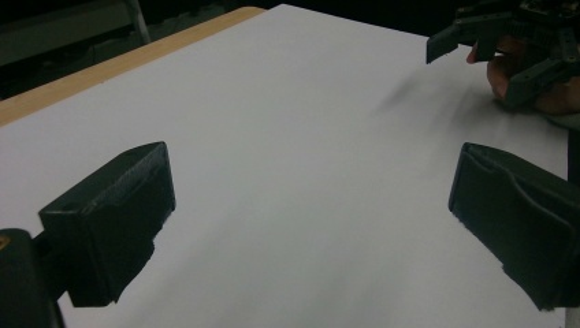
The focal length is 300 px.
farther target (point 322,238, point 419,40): point 419,40
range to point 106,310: 0.19 meters
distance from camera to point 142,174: 0.07 meters
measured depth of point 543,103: 0.34 meters
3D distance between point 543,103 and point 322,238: 0.31 meters
